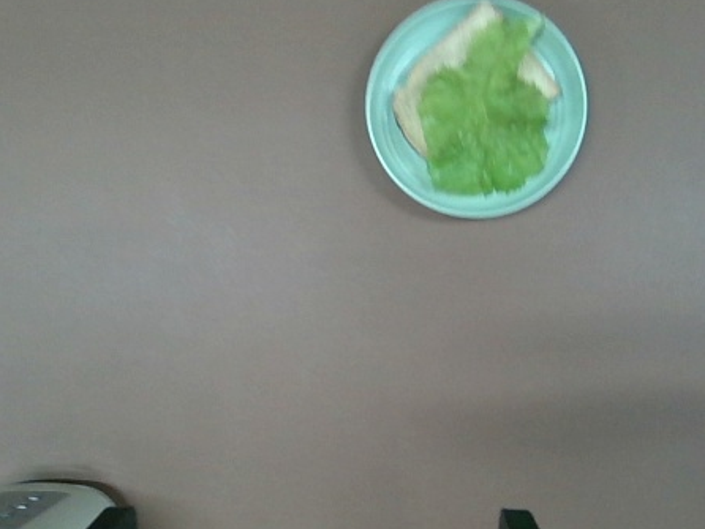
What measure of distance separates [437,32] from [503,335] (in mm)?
289

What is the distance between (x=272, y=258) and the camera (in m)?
0.593

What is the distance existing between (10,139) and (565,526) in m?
0.658

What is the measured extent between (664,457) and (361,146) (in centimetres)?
41.4

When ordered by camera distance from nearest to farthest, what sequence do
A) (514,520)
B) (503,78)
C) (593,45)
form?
(514,520) < (503,78) < (593,45)

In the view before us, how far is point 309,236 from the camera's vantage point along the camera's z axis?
59.2 cm

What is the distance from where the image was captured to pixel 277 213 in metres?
0.595

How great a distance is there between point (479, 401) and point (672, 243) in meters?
0.234

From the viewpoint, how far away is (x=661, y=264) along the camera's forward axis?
57.5 centimetres

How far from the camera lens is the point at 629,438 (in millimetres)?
567

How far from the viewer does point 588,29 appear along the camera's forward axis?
58.9 centimetres

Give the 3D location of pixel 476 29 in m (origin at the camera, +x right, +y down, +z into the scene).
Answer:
(0.111, -0.210, 0.564)

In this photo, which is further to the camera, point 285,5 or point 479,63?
point 285,5

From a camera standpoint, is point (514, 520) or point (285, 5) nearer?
point (514, 520)

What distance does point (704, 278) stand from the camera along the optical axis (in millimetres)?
572

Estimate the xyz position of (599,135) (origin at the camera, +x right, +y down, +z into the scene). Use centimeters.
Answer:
(23.2, -12.1, 58.3)

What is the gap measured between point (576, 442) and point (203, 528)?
0.372 metres

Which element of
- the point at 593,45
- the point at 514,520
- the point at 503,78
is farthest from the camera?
the point at 593,45

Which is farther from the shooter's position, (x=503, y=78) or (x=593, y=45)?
(x=593, y=45)

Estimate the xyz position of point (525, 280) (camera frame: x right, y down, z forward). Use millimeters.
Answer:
(164, 16, 580)

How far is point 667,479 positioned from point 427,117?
0.408 meters

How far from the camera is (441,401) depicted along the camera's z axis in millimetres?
577

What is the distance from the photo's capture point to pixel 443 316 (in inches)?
22.92
